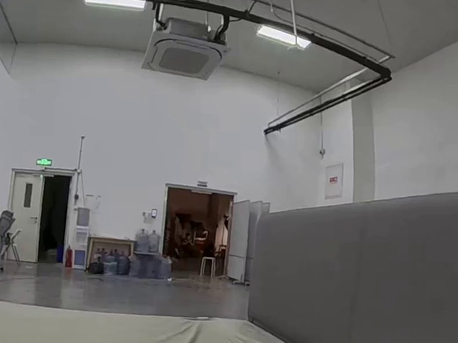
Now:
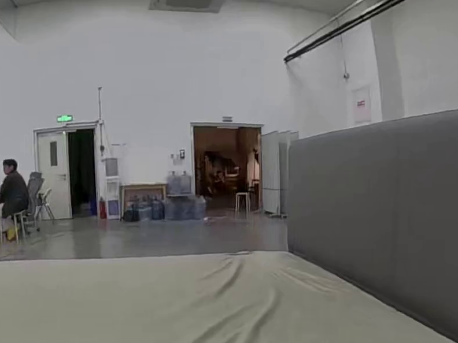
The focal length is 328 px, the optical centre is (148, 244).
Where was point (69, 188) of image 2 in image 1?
[39, 232]
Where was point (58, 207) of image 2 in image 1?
[25, 249]
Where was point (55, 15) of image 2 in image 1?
[52, 58]
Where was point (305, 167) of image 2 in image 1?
[271, 240]
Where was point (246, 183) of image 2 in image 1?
[213, 248]
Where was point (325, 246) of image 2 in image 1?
[284, 318]
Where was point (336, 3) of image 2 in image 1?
[321, 81]
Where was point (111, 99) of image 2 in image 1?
[92, 150]
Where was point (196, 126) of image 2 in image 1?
[171, 188]
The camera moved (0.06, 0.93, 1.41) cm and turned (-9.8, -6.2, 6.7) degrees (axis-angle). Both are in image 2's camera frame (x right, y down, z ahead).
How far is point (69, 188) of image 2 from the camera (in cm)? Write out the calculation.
Same point in image 1: (39, 232)
Lens distortion: small
With the camera's turn undone = (39, 232) rotated by (9.8, 6.2, -6.7) degrees = (72, 187)
Parallax in x = 72 - 69 = 3 px, too small to triangulate
Depth ≈ 716.7 cm
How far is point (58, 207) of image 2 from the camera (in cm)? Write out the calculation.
Same point in image 1: (25, 249)
Lens distortion: too large to triangulate
Depth ≈ 719.3 cm
